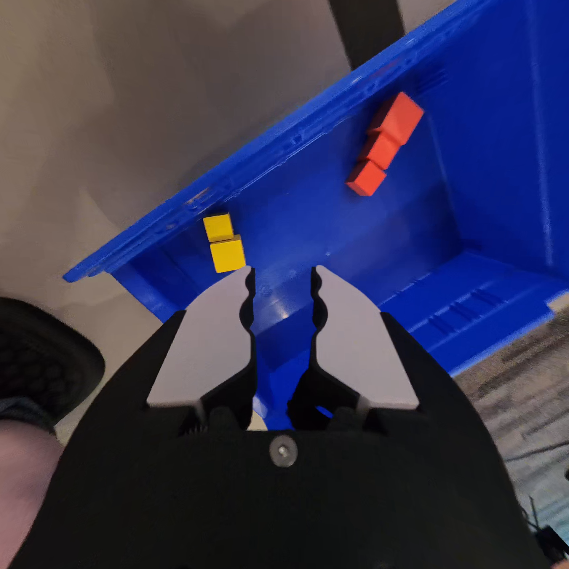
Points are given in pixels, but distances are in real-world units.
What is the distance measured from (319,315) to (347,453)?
0.06 m

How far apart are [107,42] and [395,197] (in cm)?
24.8

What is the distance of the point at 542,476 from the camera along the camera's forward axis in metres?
2.28

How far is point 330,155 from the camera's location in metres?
0.21

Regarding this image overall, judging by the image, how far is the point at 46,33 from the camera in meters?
0.15

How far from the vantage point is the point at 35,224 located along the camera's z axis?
0.619ft

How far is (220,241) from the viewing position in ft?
0.66

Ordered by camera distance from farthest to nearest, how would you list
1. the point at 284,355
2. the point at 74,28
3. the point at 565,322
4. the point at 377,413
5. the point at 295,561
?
1. the point at 565,322
2. the point at 284,355
3. the point at 74,28
4. the point at 377,413
5. the point at 295,561

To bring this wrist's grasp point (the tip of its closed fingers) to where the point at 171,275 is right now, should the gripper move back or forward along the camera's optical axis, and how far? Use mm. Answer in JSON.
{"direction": "forward", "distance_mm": 62}

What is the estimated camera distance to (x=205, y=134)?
18.7 centimetres

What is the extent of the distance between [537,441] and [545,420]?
262mm

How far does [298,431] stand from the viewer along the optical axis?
0.05 metres

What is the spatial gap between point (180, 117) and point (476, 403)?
2230 millimetres

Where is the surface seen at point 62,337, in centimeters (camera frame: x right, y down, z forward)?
(-20.1, 4.8, 21.6)

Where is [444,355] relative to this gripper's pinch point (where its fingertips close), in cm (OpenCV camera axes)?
(13.4, 6.8, 5.6)

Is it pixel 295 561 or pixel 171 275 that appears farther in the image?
pixel 171 275

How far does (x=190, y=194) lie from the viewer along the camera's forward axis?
0.356 feet

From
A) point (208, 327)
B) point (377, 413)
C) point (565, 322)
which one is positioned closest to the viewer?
point (377, 413)

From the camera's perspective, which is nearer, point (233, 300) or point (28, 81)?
point (233, 300)

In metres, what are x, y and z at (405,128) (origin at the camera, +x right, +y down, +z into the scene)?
(0.094, -0.121, 0.185)

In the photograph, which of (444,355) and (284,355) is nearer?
(444,355)

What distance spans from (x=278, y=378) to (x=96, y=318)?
0.631 feet

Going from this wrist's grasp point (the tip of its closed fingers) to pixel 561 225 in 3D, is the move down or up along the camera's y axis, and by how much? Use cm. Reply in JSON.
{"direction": "up", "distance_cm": 3.5}

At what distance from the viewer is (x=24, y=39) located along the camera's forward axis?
0.496 ft

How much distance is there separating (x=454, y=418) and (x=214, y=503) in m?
0.06

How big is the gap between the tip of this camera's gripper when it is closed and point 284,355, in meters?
0.16

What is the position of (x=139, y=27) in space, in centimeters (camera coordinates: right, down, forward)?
(-9.6, -17.0, 15.8)
